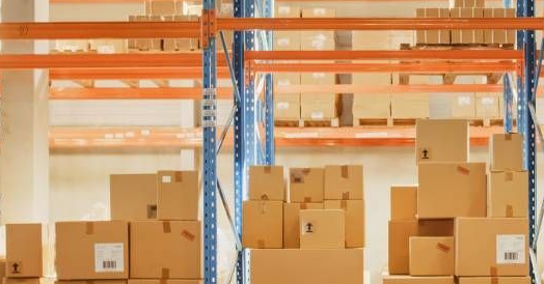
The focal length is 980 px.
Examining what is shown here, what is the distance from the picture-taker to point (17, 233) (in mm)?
8571

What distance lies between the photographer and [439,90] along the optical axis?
12217mm

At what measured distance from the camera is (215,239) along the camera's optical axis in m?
8.13

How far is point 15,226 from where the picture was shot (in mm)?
8546

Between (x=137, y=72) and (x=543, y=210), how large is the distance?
4465mm

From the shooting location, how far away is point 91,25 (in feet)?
27.0

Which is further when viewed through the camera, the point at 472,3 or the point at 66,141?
the point at 66,141

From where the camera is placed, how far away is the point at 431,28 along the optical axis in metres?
8.23

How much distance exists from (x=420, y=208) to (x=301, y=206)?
101cm

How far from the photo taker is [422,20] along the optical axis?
837cm

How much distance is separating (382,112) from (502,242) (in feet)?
19.2

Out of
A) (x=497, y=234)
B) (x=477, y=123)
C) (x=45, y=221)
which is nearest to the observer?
(x=497, y=234)

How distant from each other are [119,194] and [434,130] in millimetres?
2704

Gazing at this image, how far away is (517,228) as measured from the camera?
312 inches

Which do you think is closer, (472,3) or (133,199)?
(133,199)

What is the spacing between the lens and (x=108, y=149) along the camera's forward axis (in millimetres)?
15563

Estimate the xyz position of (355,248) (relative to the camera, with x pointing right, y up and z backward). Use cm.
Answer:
(69, -88, -810)

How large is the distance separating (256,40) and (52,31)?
2.80m

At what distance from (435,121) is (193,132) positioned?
6451mm

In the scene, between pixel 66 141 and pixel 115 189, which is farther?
pixel 66 141

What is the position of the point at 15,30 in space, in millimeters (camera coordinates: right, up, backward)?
(-2113, 929, -8367)

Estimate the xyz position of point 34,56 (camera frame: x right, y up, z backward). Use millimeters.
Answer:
(-2118, 775, -9074)

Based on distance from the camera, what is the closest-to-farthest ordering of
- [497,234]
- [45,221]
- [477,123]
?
[497,234] < [45,221] < [477,123]
